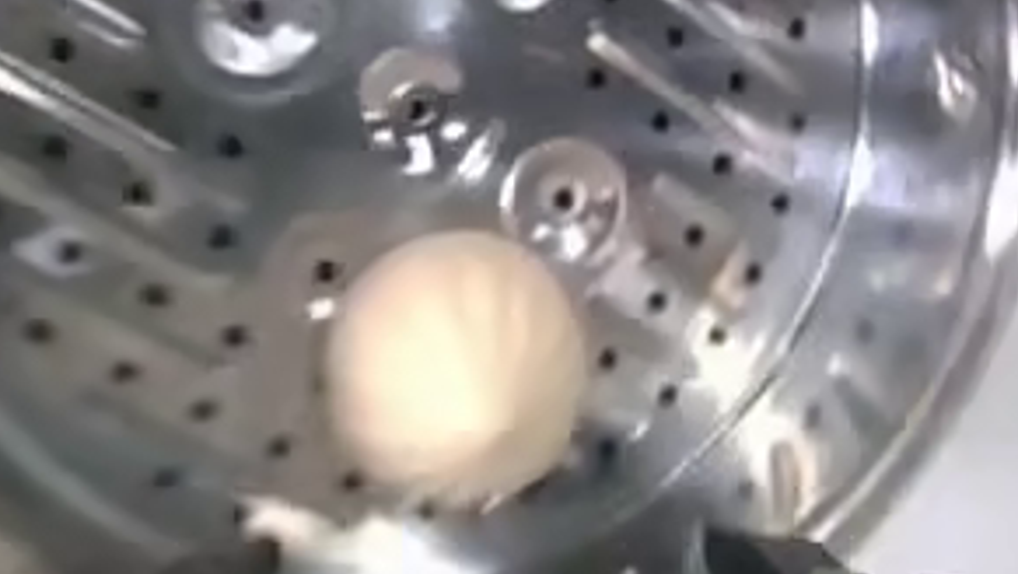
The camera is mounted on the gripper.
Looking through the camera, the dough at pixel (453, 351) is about 29.7 cm away.
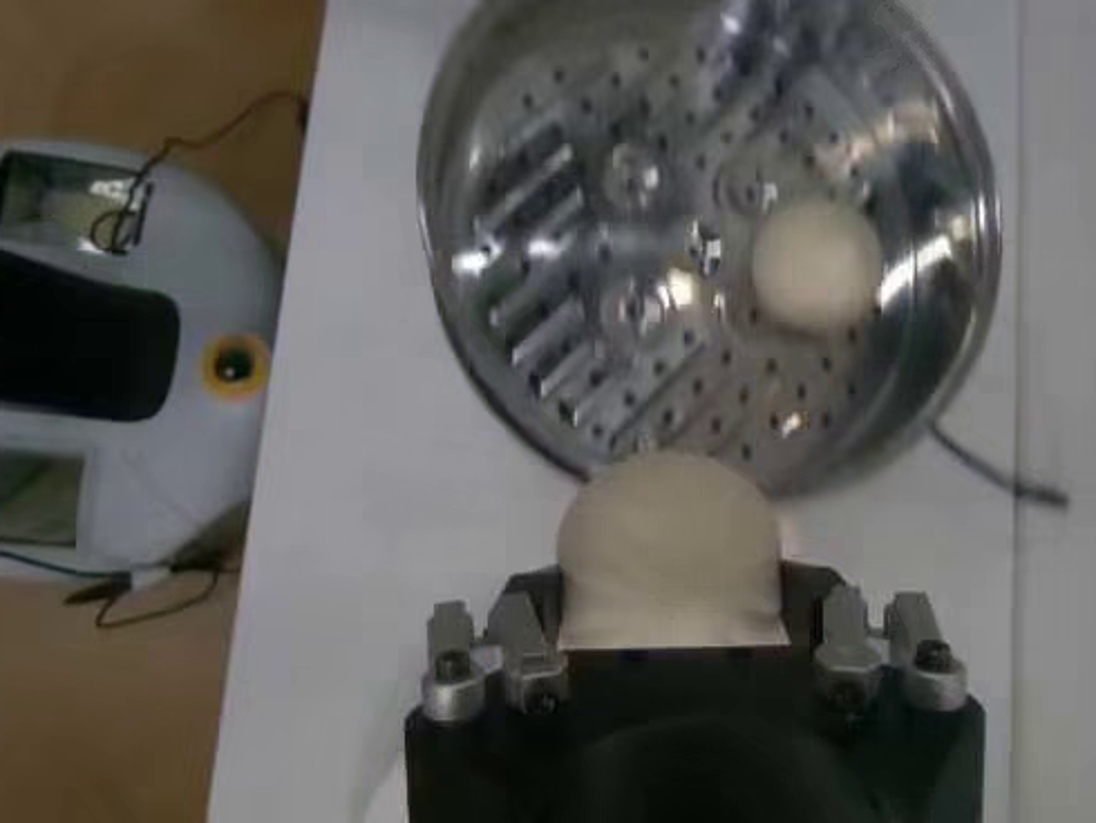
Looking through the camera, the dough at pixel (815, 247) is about 40.5 cm away.
